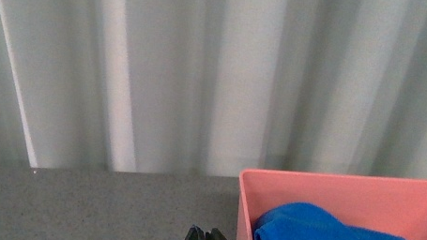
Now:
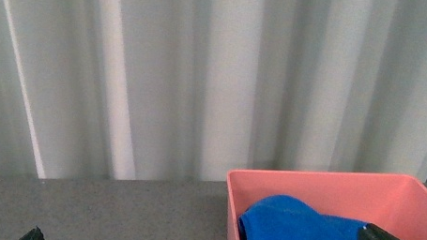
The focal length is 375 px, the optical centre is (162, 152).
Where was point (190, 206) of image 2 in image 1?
[195, 205]
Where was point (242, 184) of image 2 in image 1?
[256, 185]
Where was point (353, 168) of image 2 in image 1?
[374, 167]
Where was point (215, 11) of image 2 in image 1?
out of view
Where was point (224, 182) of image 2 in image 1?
[234, 179]
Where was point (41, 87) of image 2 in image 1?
[33, 67]
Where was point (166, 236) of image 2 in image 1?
[168, 239]
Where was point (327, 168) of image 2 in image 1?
[348, 166]
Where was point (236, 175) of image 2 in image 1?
[249, 176]
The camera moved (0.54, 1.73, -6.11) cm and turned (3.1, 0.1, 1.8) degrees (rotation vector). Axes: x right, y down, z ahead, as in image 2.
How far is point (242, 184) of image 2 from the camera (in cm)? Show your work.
In image 1: (256, 185)
Lens distortion: small
With the camera's turn undone = (256, 185) rotated by (-3.1, -0.1, -1.8) degrees = (257, 203)
Parallax in y = 203 - 184 = 19 px
Pixels from centre = 203 - 152 = 51 px
Depth = (focal length × move down - pixels from centre × move ahead) / parallax = (375 × 1.73 - 51 × (-6.11)) / 19 = (648.75 - (-311.61)) / 19 = 960.36 / 19 = 50.5 cm
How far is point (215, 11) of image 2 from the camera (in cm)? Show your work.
In image 1: out of view, so can't triangulate
Depth ≈ 52.9 cm
